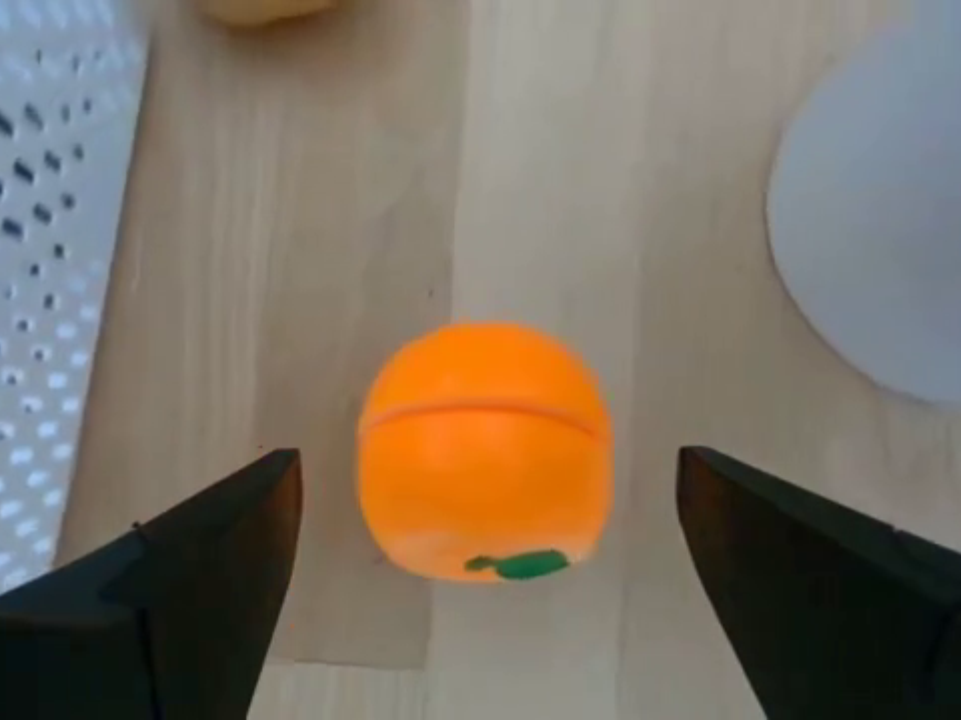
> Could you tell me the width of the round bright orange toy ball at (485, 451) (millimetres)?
About 50 millimetres.
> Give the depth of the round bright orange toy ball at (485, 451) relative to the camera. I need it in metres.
About 0.115 metres.
